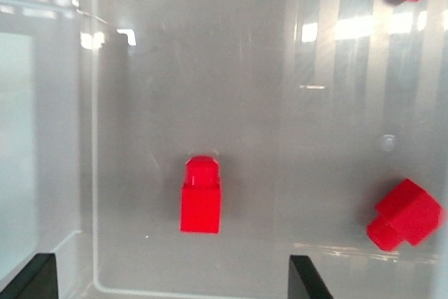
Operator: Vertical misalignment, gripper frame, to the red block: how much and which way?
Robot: Up by 0.3 centimetres
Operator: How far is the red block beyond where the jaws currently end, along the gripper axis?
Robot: ~13.0 centimetres
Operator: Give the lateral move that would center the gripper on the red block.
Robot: Right by 1.4 centimetres
